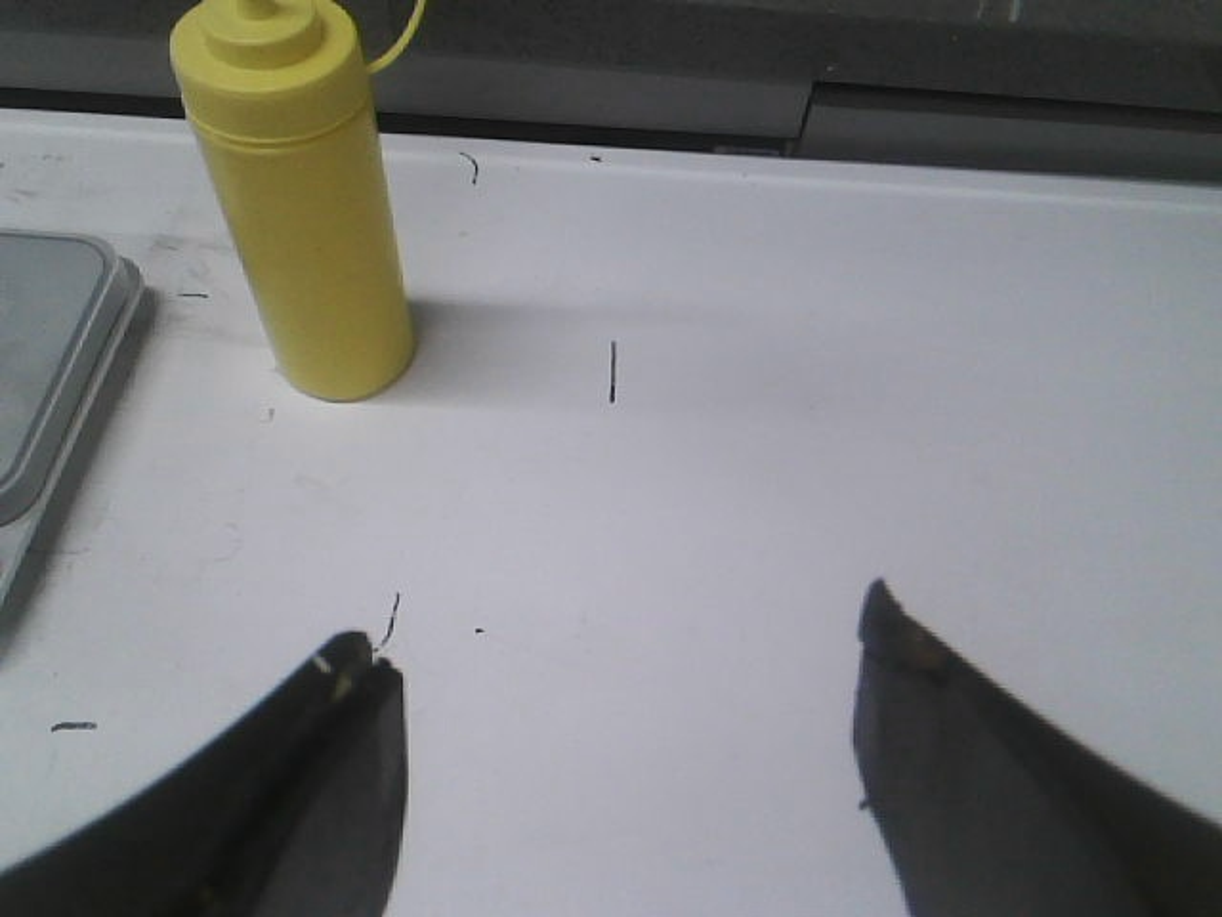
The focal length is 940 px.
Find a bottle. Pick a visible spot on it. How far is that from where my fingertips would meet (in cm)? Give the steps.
Where the fingertips would meet: at (629, 694), depth ~ 11.7 cm
Bottle: at (273, 77), depth ~ 30.1 cm
Ahead = object depth - fingertip depth = 30.1 - 11.7 = 18.4 cm
Right of the fingertips ~ -10.8 cm
Down from the fingertips ~ -14.6 cm
Distance = sqrt(ahead**2 + right**2 + down**2) = sqrt(18.4**2 + (-10.8)**2 + (-14.6)**2) = 25.9 cm
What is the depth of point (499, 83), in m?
0.523
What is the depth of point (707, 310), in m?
0.477
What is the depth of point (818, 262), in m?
0.501
